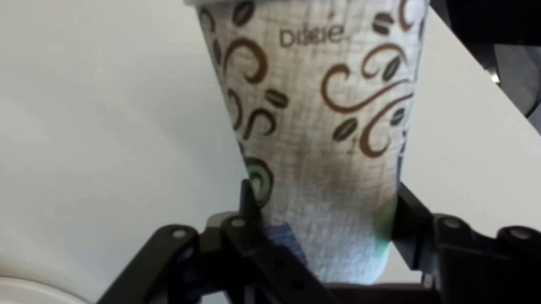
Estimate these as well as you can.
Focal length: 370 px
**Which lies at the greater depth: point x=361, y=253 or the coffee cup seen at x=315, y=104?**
point x=361, y=253

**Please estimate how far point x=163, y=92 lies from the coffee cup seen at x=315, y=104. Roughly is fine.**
approximately 6 in

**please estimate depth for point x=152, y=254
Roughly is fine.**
approximately 4 in

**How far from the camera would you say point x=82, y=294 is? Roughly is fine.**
approximately 12 in

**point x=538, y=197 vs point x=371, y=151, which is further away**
point x=538, y=197

